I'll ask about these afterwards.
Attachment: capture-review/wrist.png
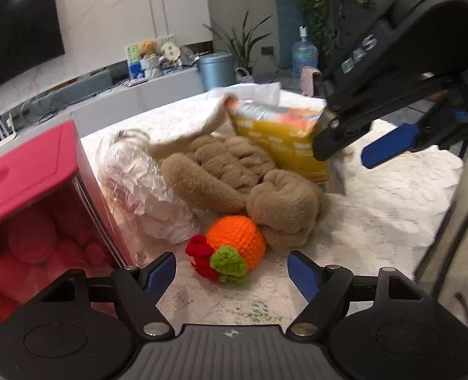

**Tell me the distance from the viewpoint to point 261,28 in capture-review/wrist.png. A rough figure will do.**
201 centimeters

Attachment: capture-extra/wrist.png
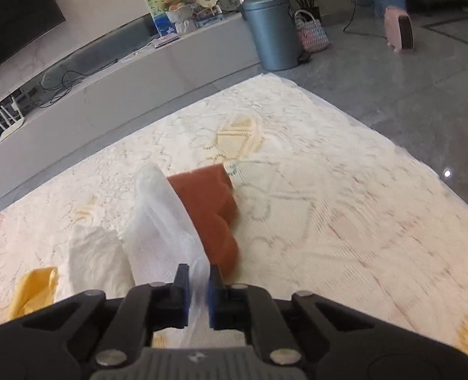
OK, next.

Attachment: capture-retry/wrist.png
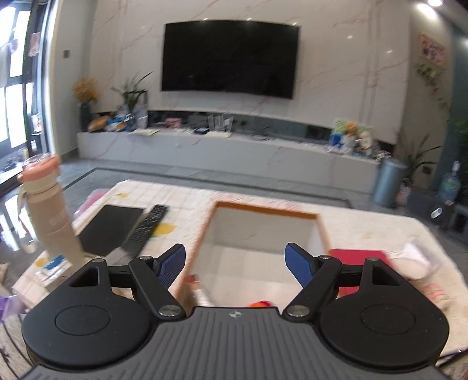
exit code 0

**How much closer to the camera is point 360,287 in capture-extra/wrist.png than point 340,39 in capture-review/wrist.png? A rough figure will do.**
204 centimeters

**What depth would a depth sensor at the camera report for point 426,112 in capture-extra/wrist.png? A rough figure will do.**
91 centimeters

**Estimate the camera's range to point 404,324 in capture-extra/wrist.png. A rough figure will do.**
15 centimeters

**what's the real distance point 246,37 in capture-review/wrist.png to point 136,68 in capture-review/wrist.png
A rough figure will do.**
89 centimeters

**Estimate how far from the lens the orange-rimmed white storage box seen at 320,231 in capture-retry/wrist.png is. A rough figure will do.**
38 centimeters

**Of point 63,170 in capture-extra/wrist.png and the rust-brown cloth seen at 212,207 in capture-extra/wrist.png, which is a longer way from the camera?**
point 63,170 in capture-extra/wrist.png

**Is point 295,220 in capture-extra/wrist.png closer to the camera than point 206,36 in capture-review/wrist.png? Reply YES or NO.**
YES

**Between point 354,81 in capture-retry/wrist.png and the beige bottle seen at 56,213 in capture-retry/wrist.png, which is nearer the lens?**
the beige bottle seen at 56,213 in capture-retry/wrist.png

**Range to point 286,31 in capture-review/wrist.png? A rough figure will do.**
217 centimeters

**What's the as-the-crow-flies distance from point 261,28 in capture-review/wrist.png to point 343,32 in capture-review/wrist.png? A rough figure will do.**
98 centimeters

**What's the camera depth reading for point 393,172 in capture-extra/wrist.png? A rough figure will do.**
24 centimeters

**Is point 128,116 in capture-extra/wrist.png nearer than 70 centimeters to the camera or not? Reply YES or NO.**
NO

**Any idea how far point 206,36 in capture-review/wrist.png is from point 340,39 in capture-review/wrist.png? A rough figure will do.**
152 centimeters

